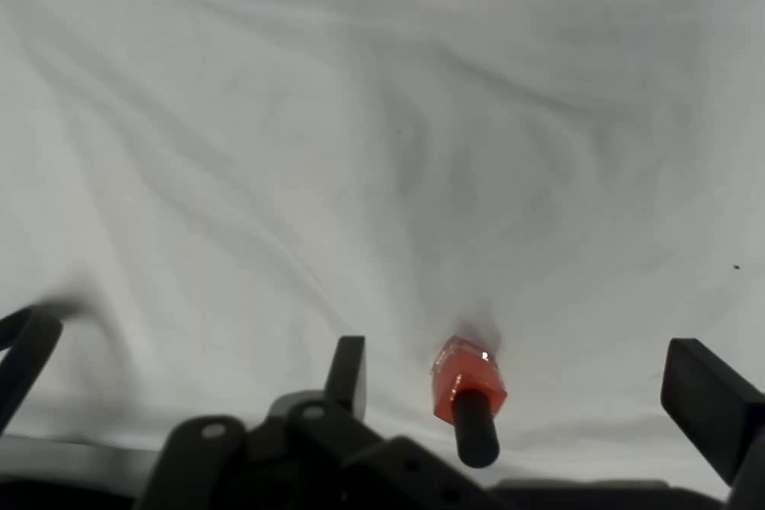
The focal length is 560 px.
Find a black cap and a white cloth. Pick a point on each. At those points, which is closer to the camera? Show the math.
Black cap: at (478, 448), depth: about 22.3 cm
White cloth: at (284, 174), depth: about 27.2 cm
Depths: 22.3 < 27.2
Closer to the camera: black cap
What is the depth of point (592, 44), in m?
0.254
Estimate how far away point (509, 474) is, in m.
0.330
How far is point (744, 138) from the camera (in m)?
0.268
